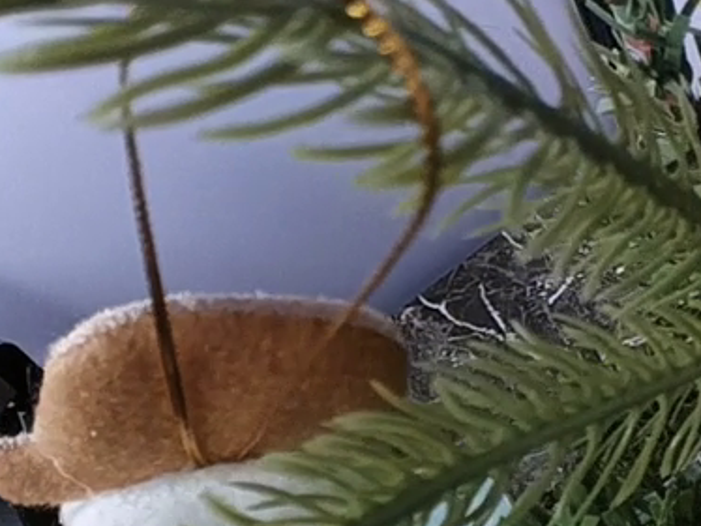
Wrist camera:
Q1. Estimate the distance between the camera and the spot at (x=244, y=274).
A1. 26.7in

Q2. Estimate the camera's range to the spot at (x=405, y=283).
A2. 28.8in

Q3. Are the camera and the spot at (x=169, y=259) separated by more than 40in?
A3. No

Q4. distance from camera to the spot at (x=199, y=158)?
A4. 24.2in

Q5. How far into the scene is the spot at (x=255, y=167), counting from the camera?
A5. 25.2in

